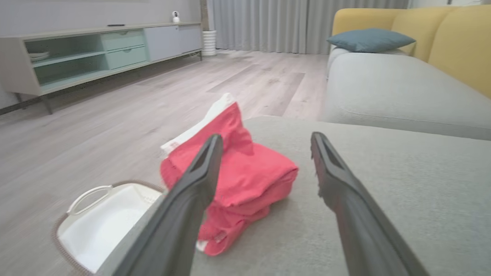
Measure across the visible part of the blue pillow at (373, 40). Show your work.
Physical size ≈ 65.2 cm
Endpoints: (327, 40), (415, 40)
Size in the image = 415 - 327 = 88 px
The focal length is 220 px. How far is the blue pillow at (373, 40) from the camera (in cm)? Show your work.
Depth = focal length × physical size / size in the image = 220 × 65.2 / 88 = 163.0 cm
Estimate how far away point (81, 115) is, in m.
1.475
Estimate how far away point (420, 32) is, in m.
1.593
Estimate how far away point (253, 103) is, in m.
1.663
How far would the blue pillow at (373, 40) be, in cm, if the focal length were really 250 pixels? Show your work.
Depth = focal length × physical size / size in the image = 250 × 65.2 / 88 = 185.2 cm
